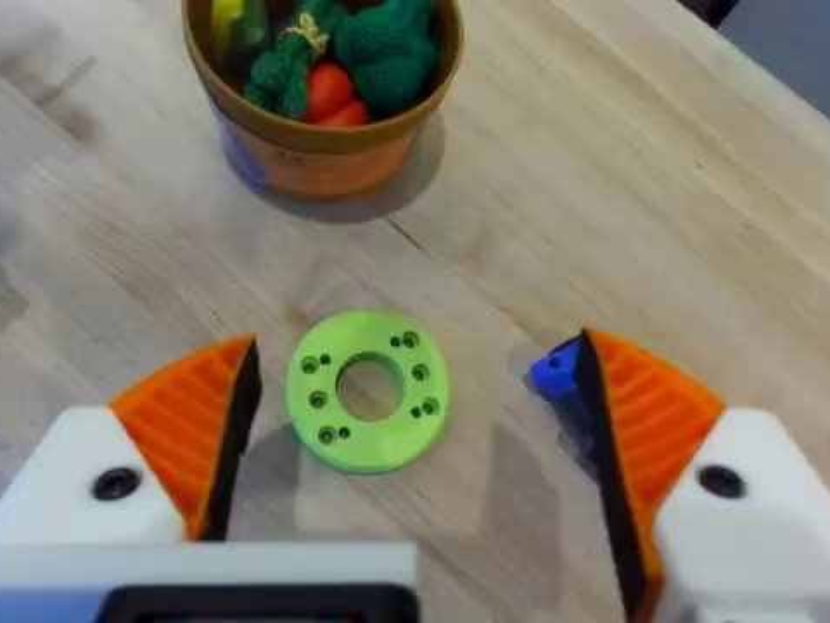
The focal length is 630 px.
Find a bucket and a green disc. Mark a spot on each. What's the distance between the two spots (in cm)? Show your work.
Bucket: pixel (308, 161), depth ~ 32.0 cm
Green disc: pixel (362, 334), depth ~ 34.7 cm
Difference in the image plane ~ 9.3 cm
Depth difference = 34.7 - 32.0 = 2.7 cm
Total distance = sqrt(difference in the image plane**2 + depth difference**2) = sqrt(9.3**2 + 2.7**2) = 9.7 cm
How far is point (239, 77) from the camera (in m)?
0.32
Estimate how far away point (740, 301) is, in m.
0.43
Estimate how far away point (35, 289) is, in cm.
34.0
